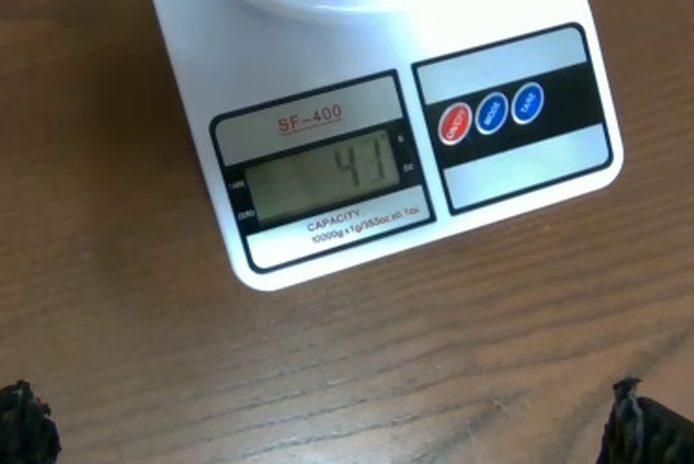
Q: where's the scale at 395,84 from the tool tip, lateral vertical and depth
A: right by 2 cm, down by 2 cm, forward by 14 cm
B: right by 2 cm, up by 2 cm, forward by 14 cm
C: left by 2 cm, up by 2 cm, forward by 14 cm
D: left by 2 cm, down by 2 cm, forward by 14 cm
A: B
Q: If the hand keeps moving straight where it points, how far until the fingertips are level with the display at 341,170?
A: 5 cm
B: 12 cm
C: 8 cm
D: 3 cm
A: B
